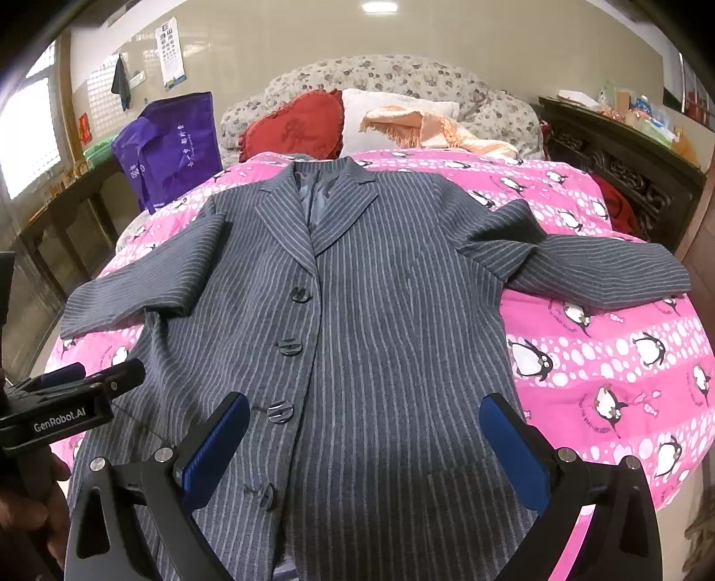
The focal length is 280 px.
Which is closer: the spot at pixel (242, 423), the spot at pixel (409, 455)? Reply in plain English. It looks like the spot at pixel (242, 423) is nearer.
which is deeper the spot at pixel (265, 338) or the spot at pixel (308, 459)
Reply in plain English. It would be the spot at pixel (265, 338).
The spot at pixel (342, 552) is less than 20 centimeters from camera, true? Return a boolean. true
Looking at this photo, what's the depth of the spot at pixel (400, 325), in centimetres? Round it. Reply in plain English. It's 26 centimeters away.
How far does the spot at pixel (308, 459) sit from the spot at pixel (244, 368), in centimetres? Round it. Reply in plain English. Close to 10 centimeters.
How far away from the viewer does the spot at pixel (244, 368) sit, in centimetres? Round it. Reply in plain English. Roughly 23 centimeters.
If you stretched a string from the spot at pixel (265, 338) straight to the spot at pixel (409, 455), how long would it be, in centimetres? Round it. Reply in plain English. They're about 16 centimeters apart.
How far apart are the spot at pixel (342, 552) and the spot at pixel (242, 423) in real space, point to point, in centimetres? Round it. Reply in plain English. Around 11 centimeters, point to point.
